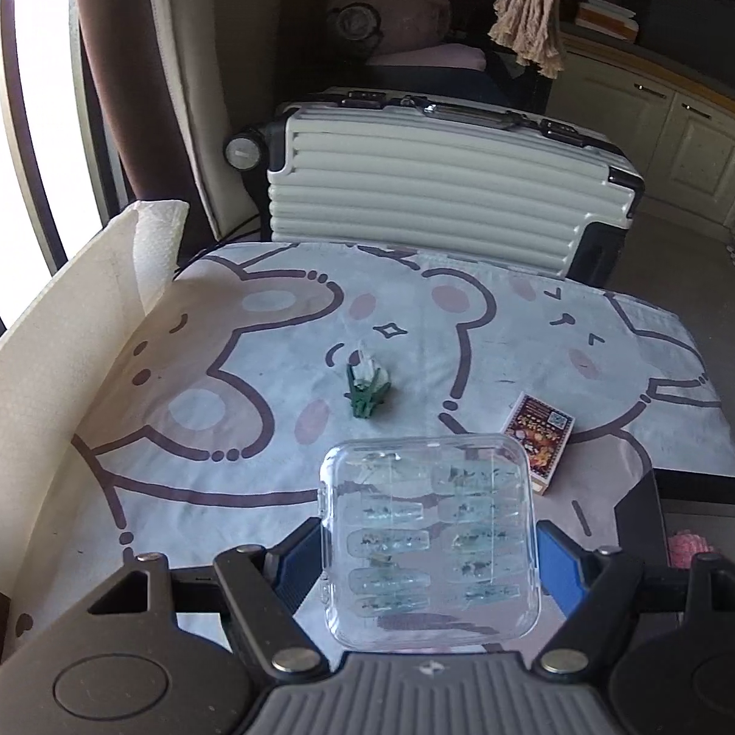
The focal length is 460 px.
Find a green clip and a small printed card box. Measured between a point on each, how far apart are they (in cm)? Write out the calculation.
Green clip: pixel (366, 392), depth ≈ 39.5 cm
Small printed card box: pixel (538, 438), depth ≈ 40.4 cm
Offset in the image plane ≈ 15.9 cm
Depth offset = 40.4 − 39.5 = 0.9 cm
Distance = √(offset in the image plane² + depth offset²) = √(15.9² + 0.9²) = 15.9 cm
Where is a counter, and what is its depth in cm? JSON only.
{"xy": [219, 344], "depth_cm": 44.4}
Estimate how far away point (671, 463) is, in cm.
43.5
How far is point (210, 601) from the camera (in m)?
0.09
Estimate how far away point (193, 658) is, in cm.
5.7
